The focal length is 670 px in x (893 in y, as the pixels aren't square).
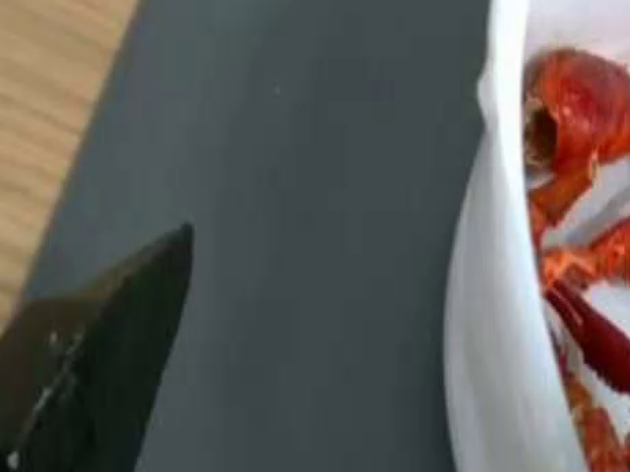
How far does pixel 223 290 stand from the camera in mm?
192

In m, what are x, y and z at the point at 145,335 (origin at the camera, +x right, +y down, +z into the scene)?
(-0.027, 0.012, 0.113)

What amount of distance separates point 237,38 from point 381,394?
9.7cm

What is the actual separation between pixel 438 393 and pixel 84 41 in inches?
5.22

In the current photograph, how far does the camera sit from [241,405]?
0.599ft

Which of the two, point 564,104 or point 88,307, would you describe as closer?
point 88,307

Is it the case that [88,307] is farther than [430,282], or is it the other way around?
[430,282]

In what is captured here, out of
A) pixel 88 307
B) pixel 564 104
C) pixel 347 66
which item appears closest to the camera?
pixel 88 307

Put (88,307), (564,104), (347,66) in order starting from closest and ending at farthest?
(88,307) < (564,104) < (347,66)

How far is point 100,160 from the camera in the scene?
0.651ft

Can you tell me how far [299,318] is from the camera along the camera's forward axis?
0.632ft

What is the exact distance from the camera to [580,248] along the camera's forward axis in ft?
0.60

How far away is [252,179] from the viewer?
0.20 m

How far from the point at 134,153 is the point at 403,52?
0.09m

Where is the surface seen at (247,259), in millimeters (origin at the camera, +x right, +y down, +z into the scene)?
(-19, 5, 196)

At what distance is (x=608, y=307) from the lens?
0.19 meters

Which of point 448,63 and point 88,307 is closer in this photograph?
point 88,307

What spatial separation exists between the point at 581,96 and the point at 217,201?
0.11 m

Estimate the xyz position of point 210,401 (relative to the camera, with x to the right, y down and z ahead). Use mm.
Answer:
(-28, 33, 182)

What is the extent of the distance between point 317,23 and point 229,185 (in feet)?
0.18

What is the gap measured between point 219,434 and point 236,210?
0.05 meters

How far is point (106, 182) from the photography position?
19.6 cm

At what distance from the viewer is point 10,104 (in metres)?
0.20
